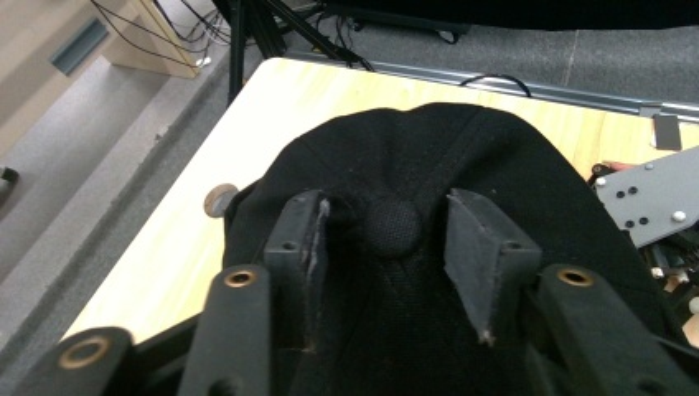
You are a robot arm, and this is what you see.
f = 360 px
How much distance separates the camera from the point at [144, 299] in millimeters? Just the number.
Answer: 410
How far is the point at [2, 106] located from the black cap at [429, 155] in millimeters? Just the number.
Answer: 1400
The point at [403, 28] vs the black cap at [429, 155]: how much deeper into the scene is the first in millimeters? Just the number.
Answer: 1334
